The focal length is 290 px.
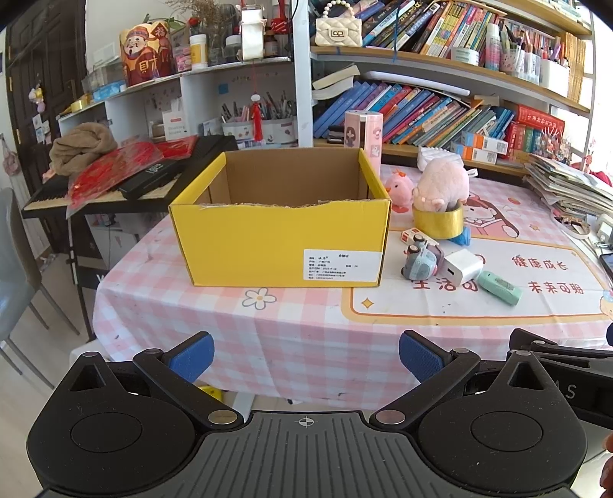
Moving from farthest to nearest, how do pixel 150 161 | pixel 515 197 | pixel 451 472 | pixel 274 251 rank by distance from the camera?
pixel 150 161
pixel 515 197
pixel 274 251
pixel 451 472

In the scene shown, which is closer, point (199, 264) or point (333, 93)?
point (199, 264)

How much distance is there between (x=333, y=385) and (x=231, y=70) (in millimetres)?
1102

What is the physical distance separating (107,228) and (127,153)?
0.574 m

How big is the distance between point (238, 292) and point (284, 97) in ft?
2.765

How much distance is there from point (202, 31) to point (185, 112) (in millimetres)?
308

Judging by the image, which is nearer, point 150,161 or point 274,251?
point 274,251

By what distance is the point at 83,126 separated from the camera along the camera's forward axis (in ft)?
2.597

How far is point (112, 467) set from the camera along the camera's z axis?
36mm

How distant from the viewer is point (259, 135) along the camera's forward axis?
75.4 centimetres

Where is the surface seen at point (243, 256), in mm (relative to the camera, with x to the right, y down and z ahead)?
(-74, -9, 322)

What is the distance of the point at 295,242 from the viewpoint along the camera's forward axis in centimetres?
31.0

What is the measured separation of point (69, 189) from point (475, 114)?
1.292 metres

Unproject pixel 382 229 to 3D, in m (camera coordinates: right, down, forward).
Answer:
(0.079, -0.037, 0.296)

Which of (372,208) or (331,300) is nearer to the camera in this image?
(372,208)

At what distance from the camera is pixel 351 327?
298mm

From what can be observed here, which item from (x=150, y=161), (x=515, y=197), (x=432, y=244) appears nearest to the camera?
(x=432, y=244)

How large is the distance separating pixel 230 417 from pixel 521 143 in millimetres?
1081

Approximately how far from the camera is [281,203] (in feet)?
1.653

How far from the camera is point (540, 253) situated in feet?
1.311

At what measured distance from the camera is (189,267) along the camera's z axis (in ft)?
1.095

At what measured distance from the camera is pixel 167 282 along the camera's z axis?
0.360 m

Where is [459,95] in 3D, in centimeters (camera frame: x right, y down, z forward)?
(45.7, -51.0, 66.6)
